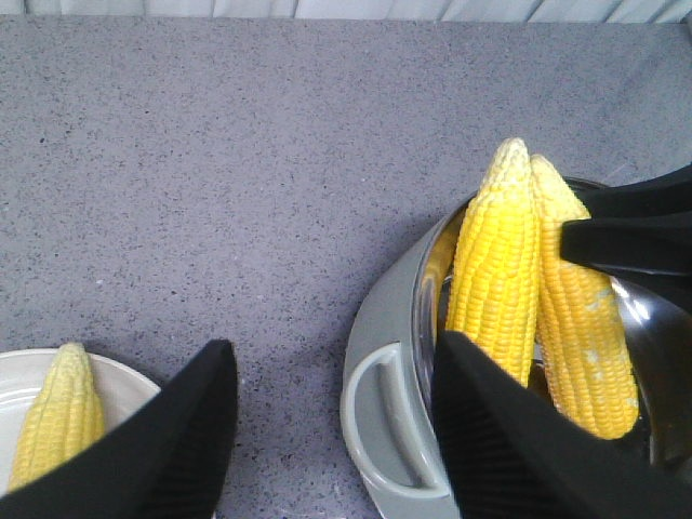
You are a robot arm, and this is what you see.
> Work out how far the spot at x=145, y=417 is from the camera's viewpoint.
The spot at x=145, y=417 sits about 8.4 centimeters away.
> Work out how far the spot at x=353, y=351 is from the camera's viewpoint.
The spot at x=353, y=351 sits about 31.8 centimeters away.
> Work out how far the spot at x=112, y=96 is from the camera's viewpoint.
The spot at x=112, y=96 sits about 45.2 centimeters away.
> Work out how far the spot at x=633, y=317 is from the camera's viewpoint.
The spot at x=633, y=317 sits about 39.1 centimeters away.
